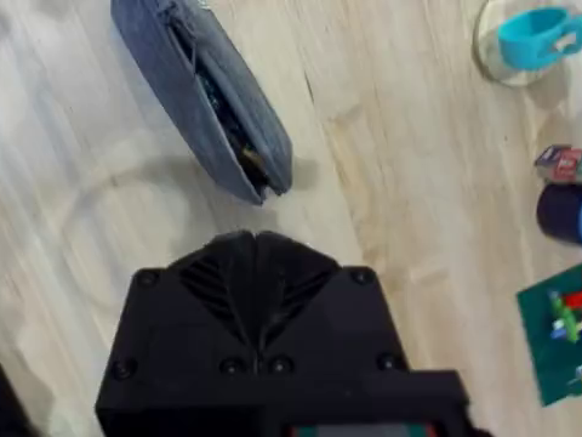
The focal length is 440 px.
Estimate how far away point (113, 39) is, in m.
0.40
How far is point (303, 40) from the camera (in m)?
0.43
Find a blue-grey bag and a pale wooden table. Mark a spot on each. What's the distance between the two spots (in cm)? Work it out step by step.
Blue-grey bag: at (204, 98), depth ≈ 33.4 cm
Pale wooden table: at (17, 158), depth ≈ 40.7 cm
Difference across the image ≈ 18.3 cm
Depth difference = 40.7 - 33.4 = 7.3 cm
Straight-line distance = √(difference across the image² + depth difference²) = √(18.3² + 7.3²) = 19.7 cm
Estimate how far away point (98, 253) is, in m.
0.43
